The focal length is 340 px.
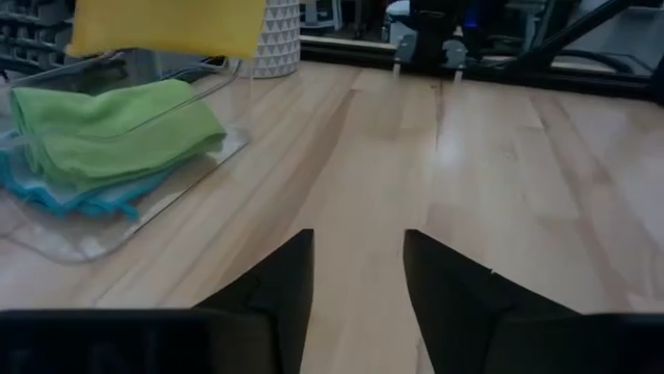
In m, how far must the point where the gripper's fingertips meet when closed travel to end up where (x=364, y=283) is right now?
0.136

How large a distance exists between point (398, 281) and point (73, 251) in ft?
0.801

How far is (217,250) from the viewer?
0.844ft

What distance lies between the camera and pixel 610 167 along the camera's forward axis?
372mm

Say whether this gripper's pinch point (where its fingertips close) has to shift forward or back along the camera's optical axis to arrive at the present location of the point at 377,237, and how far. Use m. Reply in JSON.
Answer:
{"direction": "forward", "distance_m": 0.164}

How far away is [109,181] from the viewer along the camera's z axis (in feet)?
0.936

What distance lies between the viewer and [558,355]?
45 millimetres

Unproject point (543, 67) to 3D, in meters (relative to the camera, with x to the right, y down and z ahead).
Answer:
(0.363, -0.216, 0.579)

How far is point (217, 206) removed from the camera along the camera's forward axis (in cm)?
29.9

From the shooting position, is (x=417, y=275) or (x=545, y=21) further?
(x=545, y=21)

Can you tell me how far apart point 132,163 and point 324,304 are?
8.53 inches

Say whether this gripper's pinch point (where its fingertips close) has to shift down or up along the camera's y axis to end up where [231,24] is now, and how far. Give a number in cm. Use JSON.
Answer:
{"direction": "up", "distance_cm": 16.0}

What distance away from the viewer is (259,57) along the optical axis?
54.1 cm

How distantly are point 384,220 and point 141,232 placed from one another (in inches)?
7.89

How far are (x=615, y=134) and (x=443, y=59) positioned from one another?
0.283 metres

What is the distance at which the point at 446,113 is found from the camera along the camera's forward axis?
0.475m

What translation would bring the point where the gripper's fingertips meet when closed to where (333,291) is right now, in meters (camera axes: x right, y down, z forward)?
(-0.011, 0.050, 0.121)

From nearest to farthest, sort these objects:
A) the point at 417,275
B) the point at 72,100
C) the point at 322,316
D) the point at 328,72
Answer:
the point at 417,275, the point at 322,316, the point at 72,100, the point at 328,72

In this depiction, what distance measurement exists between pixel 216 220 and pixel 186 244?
1.27 inches

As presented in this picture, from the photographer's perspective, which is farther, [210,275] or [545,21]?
[545,21]

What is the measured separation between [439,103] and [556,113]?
170 mm

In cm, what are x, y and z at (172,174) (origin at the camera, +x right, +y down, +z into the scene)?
(-16.2, -1.7, 33.5)

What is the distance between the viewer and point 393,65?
0.605m

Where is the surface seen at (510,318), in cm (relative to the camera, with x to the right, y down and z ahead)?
(3.0, 2.1, 5.6)

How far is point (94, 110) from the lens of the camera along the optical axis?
30.8 centimetres

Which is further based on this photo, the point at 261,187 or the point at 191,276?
the point at 261,187

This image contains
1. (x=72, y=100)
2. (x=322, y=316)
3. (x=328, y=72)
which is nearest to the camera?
(x=322, y=316)
